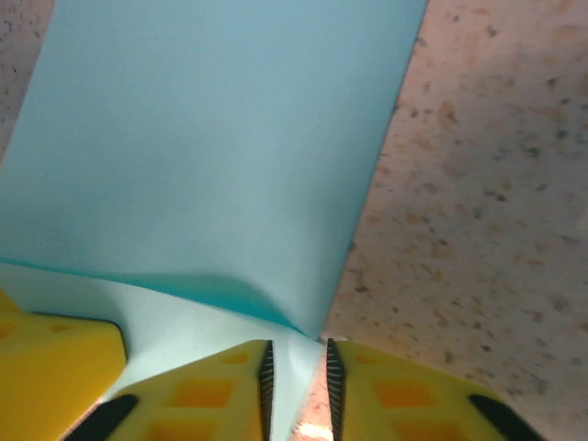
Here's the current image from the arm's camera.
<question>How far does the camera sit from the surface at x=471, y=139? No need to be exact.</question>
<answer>The z-distance from the camera to the surface at x=471, y=139 is 74 millimetres.</answer>
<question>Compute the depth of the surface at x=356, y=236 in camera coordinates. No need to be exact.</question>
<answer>The distance between the lens and the surface at x=356, y=236 is 91 millimetres.</answer>
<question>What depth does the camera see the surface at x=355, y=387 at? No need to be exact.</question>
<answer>The surface at x=355, y=387 appears at a camera distance of 64 millimetres.</answer>
